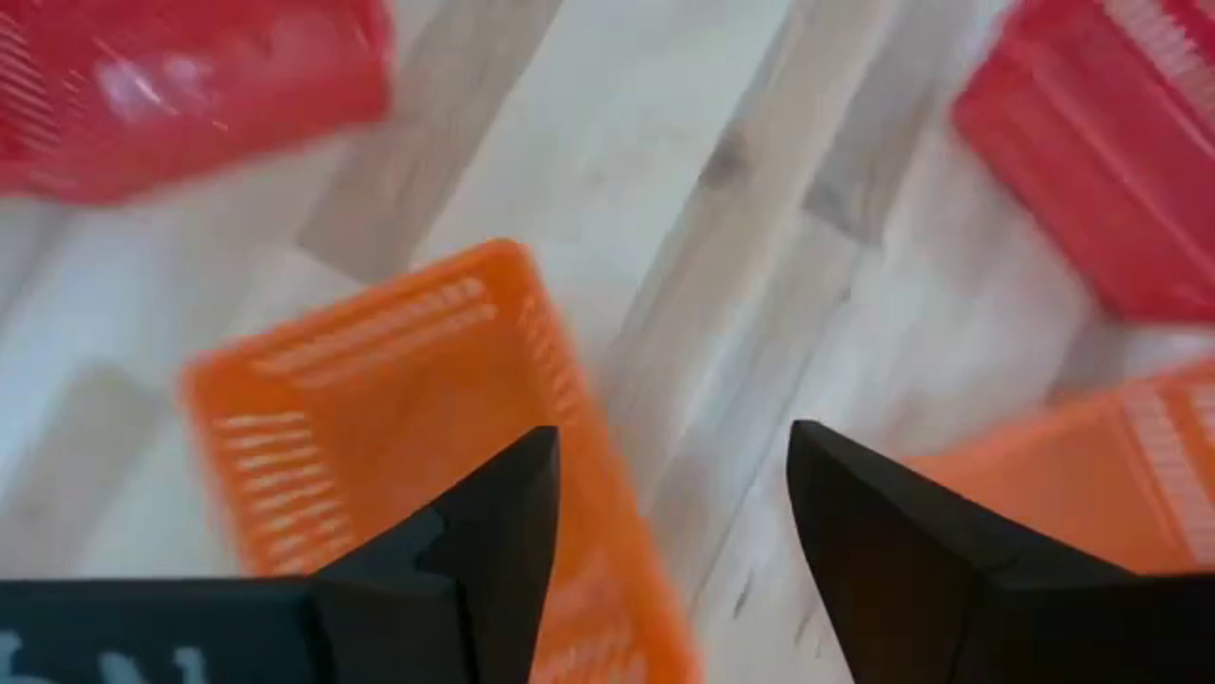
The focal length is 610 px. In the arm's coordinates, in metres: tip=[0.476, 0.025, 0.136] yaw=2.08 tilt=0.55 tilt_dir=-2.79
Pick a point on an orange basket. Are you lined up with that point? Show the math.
Orange basket: pixel (355, 407)
Spot straight below the gripper: (603, 454)
Error right in the image ≈ -0.098 m
Error up in the image ≈ 0.018 m
Image right, in the arm's axes = (cos(yaw), sin(yaw)) = (cos(2.08), sin(2.08)) = (-0.487, 0.873)
Image up, in the arm's axes = (-sin(yaw), cos(yaw)) = (-0.873, -0.487)
Move = error right · image right + error up · image up = -0.098 · (-0.487, 0.873) + 0.018 · (-0.873, -0.487) = (0.032, -0.094) m
Goal = tip + move = (0.476, 0.025) + (0.032, -0.094) = (0.508, -0.069) m
Distance to move = √(0.032² + (-0.094)²) = 0.099 m
Lined up (within 0.02 m)? 0.099 ≥ 0.02, so no
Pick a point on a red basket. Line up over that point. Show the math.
Red basket: pixel (1086, 105)
Spot straight below the gripper: (603, 454)
Error right in the image ≈ 0.167 m
Error up in the image ≈ 0.123 m
Image right, in the arm's axes = (cos(yaw), sin(yaw)) = (cos(2.08), sin(2.08)) = (-0.487, 0.873)
Image up, in the arm's axes = (-sin(yaw), cos(yaw)) = (-0.873, -0.487)
Move = error right · image right + error up · image up = 0.167 · (-0.487, 0.873) + 0.123 · (-0.873, -0.487) = (-0.189, 0.086) m
Goal = tip + move = (0.476, 0.025) + (-0.189, 0.086) = (0.287, 0.111) m
Distance to move = √((-0.189)² + 0.086²) = 0.208 m
Lined up before the move (within 0.02 m)? 0.208 ≥ 0.02, so no
